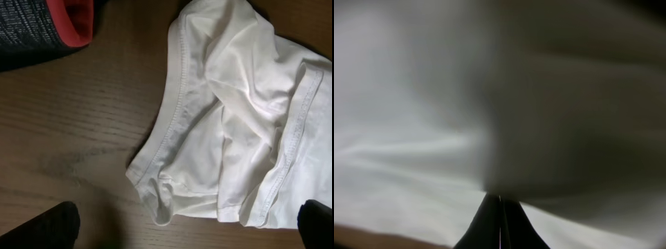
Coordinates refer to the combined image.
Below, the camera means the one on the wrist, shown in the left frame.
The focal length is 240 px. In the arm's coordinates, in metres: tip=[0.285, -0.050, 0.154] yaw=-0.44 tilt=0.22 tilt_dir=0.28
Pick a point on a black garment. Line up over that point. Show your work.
Black garment: pixel (17, 24)
Where the gripper would land: (162, 112)
Error right in the picture: about -0.074 m
Error up in the picture: about 0.072 m
Picture right, in the arm's axes = (cos(yaw), sin(yaw)) = (cos(-0.44), sin(-0.44)) = (0.905, -0.426)
Picture up, in the arm's axes = (-sin(yaw), cos(yaw)) = (0.426, 0.905)
Move = error right * picture right + error up * picture up = -0.074 * (0.905, -0.426) + 0.072 * (0.426, 0.905) = (-0.036, 0.097) m
New position = tip + move = (0.285, -0.050) + (-0.036, 0.097) = (0.249, 0.047) m
Length of the move = sqrt((-0.036)^2 + 0.097^2) = 0.103 m
Already lined up (within 0.02 m)? 0.103 >= 0.02, so no
